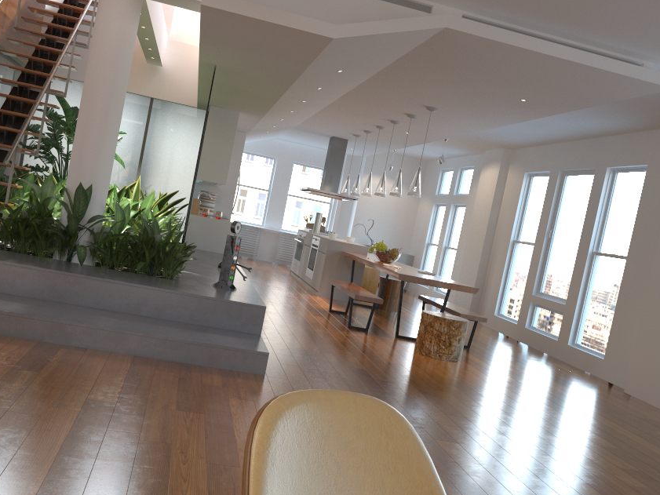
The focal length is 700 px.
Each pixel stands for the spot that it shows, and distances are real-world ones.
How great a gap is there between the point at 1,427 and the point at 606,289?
6687 millimetres

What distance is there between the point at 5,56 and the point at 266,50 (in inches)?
180

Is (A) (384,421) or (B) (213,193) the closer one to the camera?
(A) (384,421)

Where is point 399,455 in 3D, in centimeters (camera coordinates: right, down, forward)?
(14, 44, 145)

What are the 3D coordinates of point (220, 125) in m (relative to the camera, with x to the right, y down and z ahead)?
(-1.45, -1.62, 9.24)

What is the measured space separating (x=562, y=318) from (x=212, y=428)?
6.27m

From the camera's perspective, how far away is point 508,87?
6072 mm

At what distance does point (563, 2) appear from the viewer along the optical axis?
4.38 m

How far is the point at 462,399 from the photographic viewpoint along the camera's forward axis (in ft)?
16.6

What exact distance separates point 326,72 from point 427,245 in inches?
318

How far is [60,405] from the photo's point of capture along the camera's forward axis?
10.5ft

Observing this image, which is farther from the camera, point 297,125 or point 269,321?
point 297,125

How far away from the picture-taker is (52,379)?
11.8 feet

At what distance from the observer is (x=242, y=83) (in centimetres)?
703

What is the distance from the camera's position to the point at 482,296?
10735 millimetres

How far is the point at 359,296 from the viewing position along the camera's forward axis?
7265 mm

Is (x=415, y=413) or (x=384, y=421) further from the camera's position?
(x=415, y=413)

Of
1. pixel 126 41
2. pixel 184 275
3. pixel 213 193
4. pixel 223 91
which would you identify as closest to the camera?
pixel 126 41

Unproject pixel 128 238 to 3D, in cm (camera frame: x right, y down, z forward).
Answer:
(-167, -8, 575)

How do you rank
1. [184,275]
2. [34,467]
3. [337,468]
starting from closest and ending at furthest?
[337,468]
[34,467]
[184,275]

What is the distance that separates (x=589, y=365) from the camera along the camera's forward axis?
25.3 ft

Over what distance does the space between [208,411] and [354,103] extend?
18.2 ft

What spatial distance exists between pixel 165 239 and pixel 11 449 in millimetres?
3098
